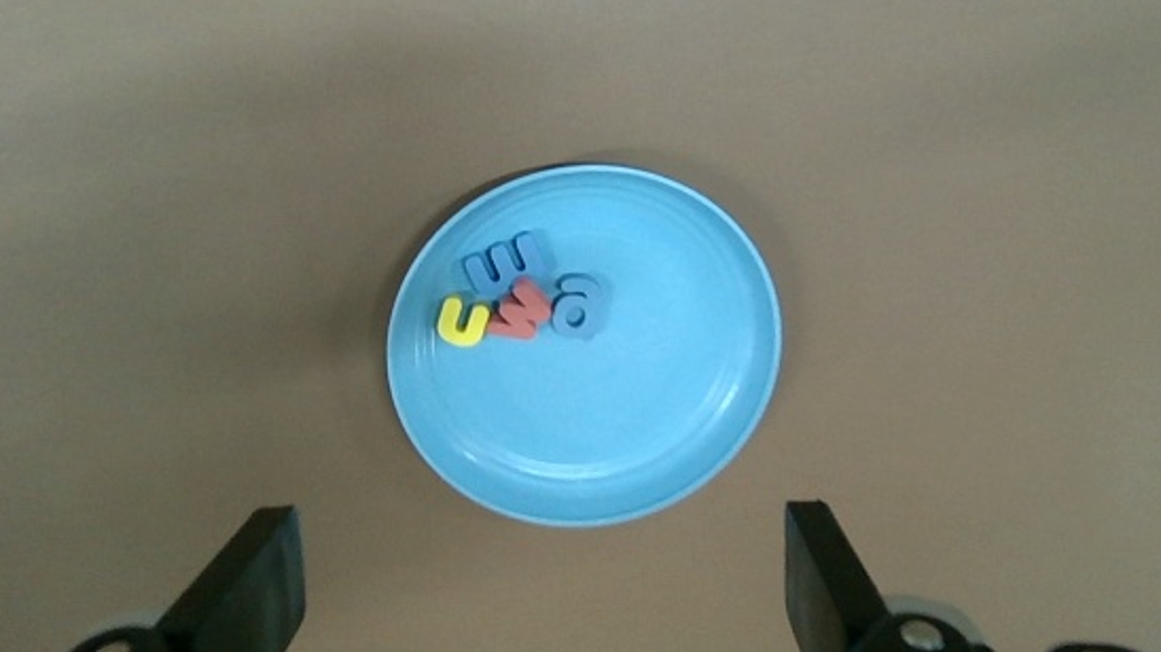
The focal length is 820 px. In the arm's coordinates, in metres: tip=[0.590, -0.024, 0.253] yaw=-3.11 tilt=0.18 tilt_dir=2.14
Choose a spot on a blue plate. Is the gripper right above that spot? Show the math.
Blue plate: at (649, 418)
Spot straight below the gripper: (523, 203)
Offset right in the image ≈ 0.063 m
Offset up in the image ≈ -0.124 m
Image right, in the arm's axes = (cos(yaw), sin(yaw)) = (cos(-3.11), sin(-3.11)) = (-1.000, -0.032)
Image up, in the arm's axes = (-sin(yaw), cos(yaw)) = (0.032, -1.000)
Move = offset right × image right + offset up × image up = 0.063 × (-1.000, -0.032) + (-0.124) × (0.032, -1.000) = (-0.067, 0.122) m
Goal = tip + move = (0.590, -0.024) + (-0.067, 0.122) = (0.523, 0.098) m
Distance to move = √((-0.067)² + 0.122²) = 0.139 m
Lined up (within 0.02 m)? 0.139 ≥ 0.02, so no
